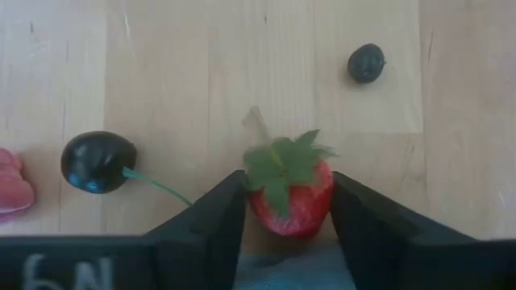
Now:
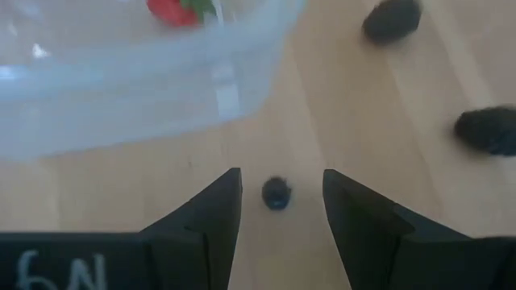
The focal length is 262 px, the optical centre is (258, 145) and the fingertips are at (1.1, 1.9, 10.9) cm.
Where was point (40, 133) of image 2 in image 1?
out of view
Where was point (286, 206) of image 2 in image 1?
[376, 80]
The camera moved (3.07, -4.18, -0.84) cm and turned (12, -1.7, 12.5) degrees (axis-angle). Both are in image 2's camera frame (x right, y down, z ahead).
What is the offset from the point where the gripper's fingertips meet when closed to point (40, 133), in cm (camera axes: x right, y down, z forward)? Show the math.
Match in image 1: out of view, so can't triangulate
Estimated depth ≈ 13.9 cm
Right of the camera = (x − centre x) × depth ÷ focal length = (40 − 258) × 13.9 ÷ 262 = -11.6 cm
Down from the camera = (y − centre y) × depth ÷ focal length = (133 − 145) × 13.9 ÷ 262 = -0.6 cm
From the fingertips = (right, down, depth) − fingertips = (-11.6, -0.6, 13.9) − (1.1, 1.9, 10.9) = (-12.7, -2.5, 3.0) cm
Between the fingers? no
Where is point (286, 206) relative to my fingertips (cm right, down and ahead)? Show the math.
Match in image 1: (376, 80)
Lens distortion: small
With the camera's turn undone = (376, 80) rotated by (-12, 1.7, -12.5) degrees = (370, 111)
Shift in y = 111 − 206 = -95 px
Pixels from centre = 111 − 145 = -34 px
Depth = (focal length × move down − pixels from centre × move ahead) ÷ shift = (262 × (-4.18) − (-34) × (-0.84)) ÷ (-95) = (-1095.16 − 28.56) ÷ (-95) = -1123.72 ÷ (-95) = 11.8 cm
Right of the camera = (x − centre x) × depth ÷ focal length = (286 − 258) × 11.8 ÷ 262 = 1.3 cm
Down from the camera = (y − centre y) × depth ÷ focal length = (206 − 145) × 11.8 ÷ 262 = 2.7 cm
From the fingertips = (right, down, depth) − fingertips = (1.3, 2.7, 11.8) − (1.1, 1.9, 10.9) = (0.2, 0.8, 0.9) cm
Between the fingers? maybe
